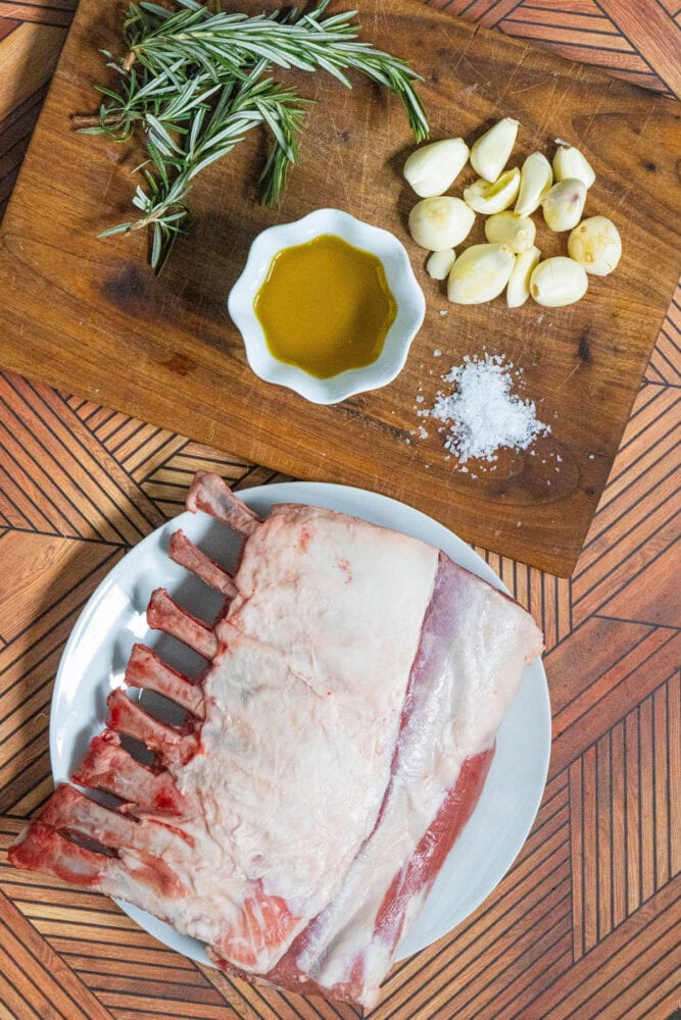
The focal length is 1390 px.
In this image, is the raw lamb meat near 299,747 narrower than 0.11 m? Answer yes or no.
no

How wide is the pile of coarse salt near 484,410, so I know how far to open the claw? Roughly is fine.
approximately 0.05 m

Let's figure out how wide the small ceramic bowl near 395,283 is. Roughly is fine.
approximately 0.08 m

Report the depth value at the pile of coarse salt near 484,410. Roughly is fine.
approximately 0.62 m

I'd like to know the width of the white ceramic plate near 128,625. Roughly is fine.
approximately 0.22 m

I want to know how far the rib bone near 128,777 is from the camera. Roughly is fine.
approximately 0.58 m

